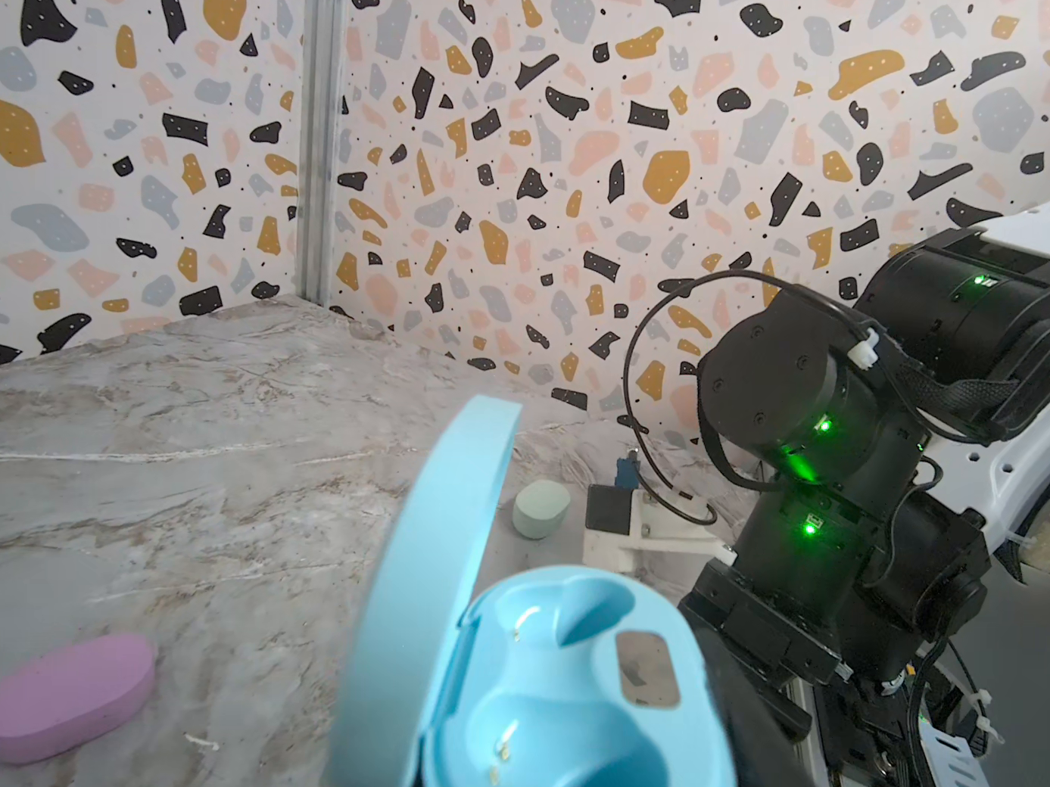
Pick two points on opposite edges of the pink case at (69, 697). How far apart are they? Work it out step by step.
True span ≈ 4.5 cm
Edge pixels: (50, 653), (88, 740)
Apparent span = sqrt((88 - 50)^2 + (740 - 653)^2) = 95 px
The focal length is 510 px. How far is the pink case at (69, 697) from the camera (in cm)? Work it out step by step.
Distance from the camera = focal length * true span / apparent span = 510 * 4.5 / 95 = 24.2 cm
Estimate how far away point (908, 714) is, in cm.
37.0
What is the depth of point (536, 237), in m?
0.717
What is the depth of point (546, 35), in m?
0.635
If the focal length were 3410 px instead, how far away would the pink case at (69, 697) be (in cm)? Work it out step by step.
Distance from the camera = focal length * true span / apparent span = 3410 * 4.5 / 95 = 161.5 cm
